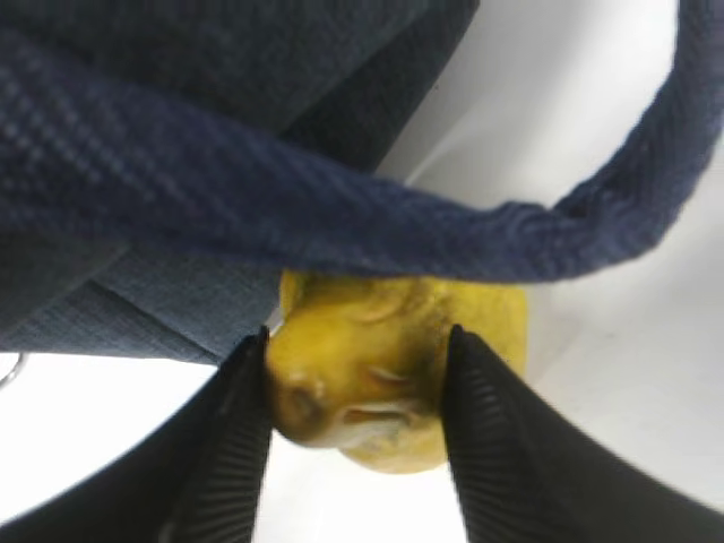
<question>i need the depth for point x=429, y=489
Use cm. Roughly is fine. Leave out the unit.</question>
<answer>18</answer>
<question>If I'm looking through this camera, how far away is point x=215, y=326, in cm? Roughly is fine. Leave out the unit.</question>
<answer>17</answer>
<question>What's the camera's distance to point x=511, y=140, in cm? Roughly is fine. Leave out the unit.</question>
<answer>19</answer>
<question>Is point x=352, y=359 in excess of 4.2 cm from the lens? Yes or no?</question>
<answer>Yes</answer>
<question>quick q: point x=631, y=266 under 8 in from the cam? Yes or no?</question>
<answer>Yes</answer>
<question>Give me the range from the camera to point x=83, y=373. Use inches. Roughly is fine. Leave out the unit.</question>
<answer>10</answer>
